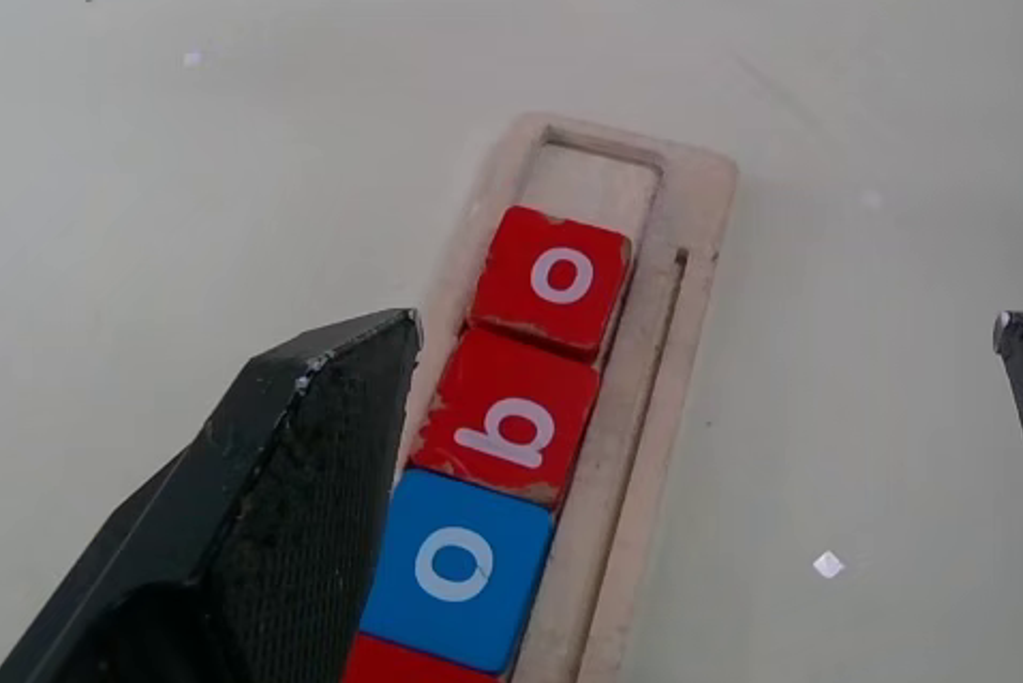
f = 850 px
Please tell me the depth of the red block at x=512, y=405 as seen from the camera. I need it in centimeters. 16.9 cm
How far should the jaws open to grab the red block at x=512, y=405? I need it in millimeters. 31 mm
